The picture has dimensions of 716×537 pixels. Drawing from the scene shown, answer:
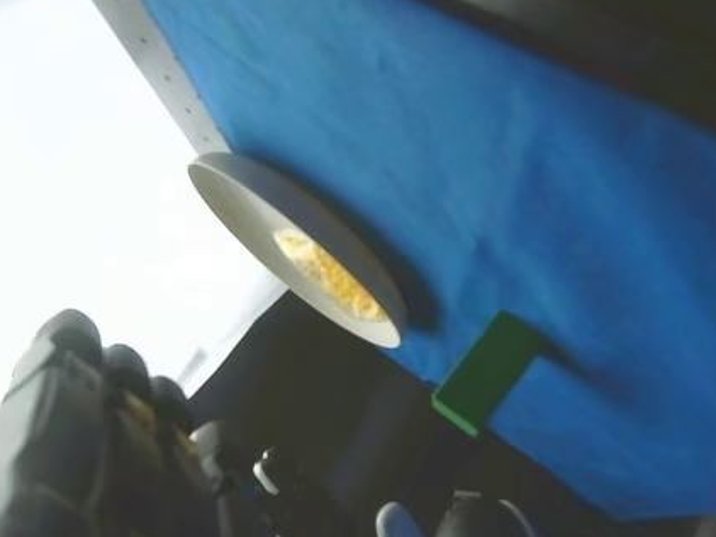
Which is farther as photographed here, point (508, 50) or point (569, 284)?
point (569, 284)

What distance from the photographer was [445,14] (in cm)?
15.4

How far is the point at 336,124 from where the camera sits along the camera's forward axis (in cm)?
24.4

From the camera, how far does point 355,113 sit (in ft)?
0.741

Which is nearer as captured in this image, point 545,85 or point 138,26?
point 545,85

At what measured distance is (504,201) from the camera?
0.209 meters

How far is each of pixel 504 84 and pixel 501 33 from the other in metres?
0.016

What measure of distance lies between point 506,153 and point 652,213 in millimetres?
45

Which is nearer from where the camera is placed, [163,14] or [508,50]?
[508,50]

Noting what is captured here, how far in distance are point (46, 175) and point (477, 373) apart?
0.281 meters

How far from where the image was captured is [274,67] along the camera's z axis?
23.7 centimetres

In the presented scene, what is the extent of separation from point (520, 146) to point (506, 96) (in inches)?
0.75

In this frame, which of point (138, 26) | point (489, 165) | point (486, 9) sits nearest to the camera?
point (486, 9)

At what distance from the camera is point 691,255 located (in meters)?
0.166

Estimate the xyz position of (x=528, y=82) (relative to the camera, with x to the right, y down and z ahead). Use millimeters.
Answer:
(42, -46, 154)

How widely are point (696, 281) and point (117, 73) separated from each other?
31.5 centimetres

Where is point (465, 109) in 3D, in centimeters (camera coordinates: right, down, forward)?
(3.1, -4.6, 18.0)

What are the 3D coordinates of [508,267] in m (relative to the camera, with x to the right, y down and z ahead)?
(0.061, 0.000, 0.249)

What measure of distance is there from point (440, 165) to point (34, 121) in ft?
0.806

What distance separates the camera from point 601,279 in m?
0.209

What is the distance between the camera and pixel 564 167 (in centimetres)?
17.2

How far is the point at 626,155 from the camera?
5.98 inches

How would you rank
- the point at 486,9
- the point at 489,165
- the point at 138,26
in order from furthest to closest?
the point at 138,26 → the point at 489,165 → the point at 486,9
